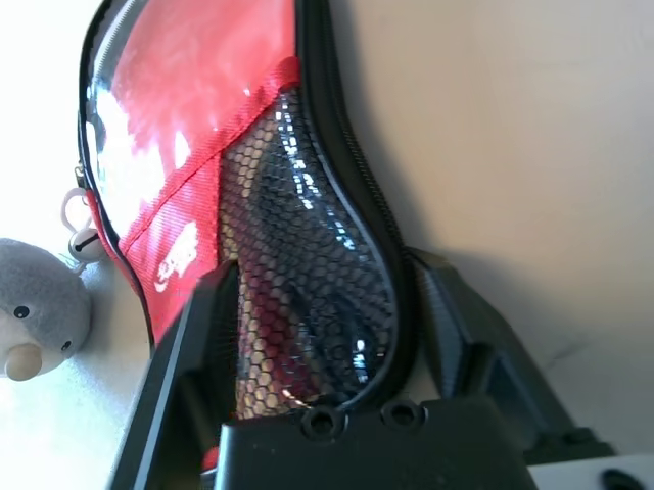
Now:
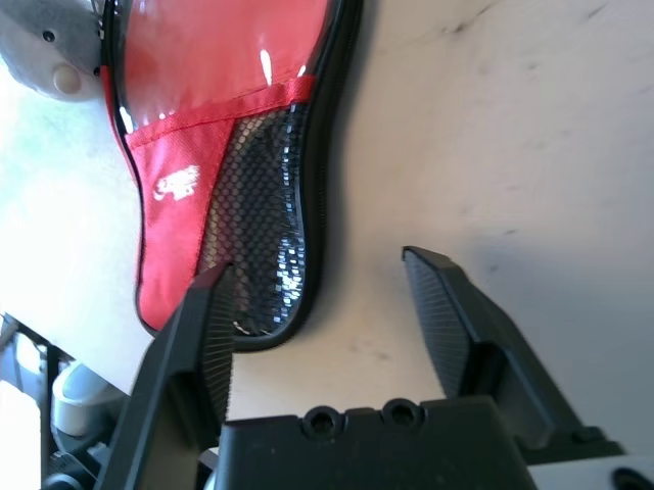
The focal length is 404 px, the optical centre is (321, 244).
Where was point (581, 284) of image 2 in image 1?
out of view
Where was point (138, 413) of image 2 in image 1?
on the gripper
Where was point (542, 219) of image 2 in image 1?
out of view
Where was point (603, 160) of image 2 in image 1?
out of view
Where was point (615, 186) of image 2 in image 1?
out of view
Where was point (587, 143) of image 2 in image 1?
out of view
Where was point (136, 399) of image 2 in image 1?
on the gripper
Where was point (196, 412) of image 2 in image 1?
on the gripper
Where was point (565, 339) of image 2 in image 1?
out of view
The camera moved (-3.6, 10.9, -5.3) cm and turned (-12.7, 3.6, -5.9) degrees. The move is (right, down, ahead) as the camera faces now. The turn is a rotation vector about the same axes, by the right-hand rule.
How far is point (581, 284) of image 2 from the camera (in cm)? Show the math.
Same point in image 1: out of view, so can't triangulate
Depth ~ 16.2 cm
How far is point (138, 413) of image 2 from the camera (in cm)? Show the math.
Same point in image 1: it moves with the camera, so can't triangulate
Depth ~ 7.5 cm
